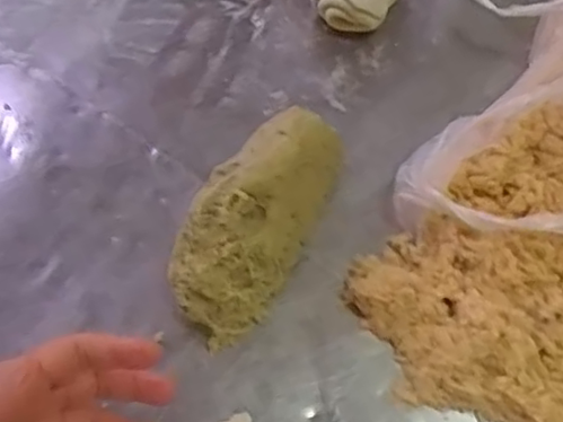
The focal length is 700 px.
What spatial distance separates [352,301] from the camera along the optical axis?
1.630ft

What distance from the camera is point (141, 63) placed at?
0.59 meters

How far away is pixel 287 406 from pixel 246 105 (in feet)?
0.81

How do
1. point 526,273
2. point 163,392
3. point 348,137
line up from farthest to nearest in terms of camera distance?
point 348,137
point 526,273
point 163,392

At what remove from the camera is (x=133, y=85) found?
587 mm

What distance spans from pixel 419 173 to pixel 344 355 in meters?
0.14

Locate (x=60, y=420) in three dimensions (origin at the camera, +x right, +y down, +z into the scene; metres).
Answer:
(-0.116, 0.110, 0.360)

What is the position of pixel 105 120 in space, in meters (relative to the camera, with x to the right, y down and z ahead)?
(-0.146, -0.075, 0.574)

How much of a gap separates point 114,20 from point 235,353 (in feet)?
1.03

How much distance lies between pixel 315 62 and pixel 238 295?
0.768 ft

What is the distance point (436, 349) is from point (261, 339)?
0.12 meters

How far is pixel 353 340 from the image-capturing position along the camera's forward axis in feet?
1.62

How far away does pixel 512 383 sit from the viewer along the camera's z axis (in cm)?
45.4

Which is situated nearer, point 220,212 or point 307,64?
point 220,212

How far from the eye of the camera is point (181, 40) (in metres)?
0.61

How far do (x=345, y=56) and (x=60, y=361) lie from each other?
14.69 inches

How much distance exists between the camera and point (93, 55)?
59.6 cm

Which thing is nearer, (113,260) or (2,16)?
(113,260)

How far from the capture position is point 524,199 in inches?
19.45

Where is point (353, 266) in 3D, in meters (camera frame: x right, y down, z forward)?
(0.053, 0.041, 0.516)

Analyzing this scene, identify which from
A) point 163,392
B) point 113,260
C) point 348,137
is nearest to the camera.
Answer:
point 163,392

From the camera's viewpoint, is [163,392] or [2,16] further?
[2,16]

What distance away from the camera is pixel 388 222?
0.52 metres
